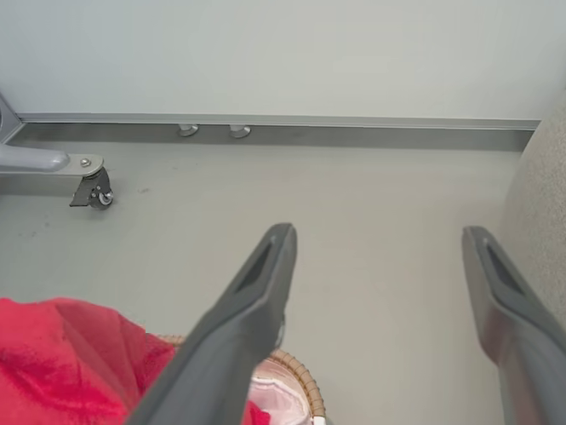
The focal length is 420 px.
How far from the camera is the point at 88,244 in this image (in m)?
0.69

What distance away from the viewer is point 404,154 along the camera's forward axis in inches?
27.35

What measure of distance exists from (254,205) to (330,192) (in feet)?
0.40

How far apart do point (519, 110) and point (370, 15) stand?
27.0cm

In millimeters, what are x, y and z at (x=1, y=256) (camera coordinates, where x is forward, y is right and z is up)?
(705, -418, -66)

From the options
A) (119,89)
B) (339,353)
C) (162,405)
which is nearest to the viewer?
(162,405)

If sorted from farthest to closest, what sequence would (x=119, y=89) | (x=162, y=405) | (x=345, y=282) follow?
(x=119, y=89) > (x=345, y=282) > (x=162, y=405)

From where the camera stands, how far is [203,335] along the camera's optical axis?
0.08 m

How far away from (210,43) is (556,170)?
0.51m

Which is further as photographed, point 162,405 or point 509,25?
point 509,25

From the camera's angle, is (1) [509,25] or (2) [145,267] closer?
(1) [509,25]

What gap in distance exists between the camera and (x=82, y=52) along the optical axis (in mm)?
687

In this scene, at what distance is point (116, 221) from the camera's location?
2.335 ft

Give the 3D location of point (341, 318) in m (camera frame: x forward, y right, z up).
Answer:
(0.522, 0.074, -0.133)

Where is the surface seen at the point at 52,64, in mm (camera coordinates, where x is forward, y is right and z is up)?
(719, -359, 234)

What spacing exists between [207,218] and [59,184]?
0.30 m

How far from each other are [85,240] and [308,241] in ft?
1.13

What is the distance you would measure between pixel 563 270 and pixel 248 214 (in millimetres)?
485

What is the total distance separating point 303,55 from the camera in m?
0.60

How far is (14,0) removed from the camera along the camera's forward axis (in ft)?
2.11

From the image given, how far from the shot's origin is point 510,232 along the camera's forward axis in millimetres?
368

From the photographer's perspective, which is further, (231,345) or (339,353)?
(339,353)

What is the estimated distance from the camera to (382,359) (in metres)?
0.48
